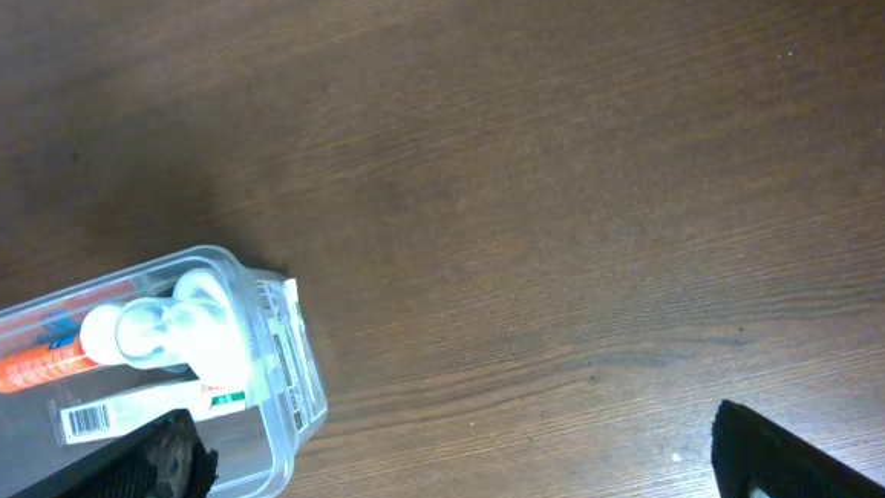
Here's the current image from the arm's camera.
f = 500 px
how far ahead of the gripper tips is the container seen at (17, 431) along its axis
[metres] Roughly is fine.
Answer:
0.21m
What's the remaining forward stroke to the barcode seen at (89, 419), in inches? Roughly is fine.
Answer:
6in
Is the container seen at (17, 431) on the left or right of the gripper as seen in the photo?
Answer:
left
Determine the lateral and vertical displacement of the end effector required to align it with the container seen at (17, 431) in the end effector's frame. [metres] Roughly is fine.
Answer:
left by 0.32m, down by 0.20m
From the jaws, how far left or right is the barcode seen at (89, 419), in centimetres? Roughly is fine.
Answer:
left by 22cm
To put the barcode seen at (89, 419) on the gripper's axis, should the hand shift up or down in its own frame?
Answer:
down
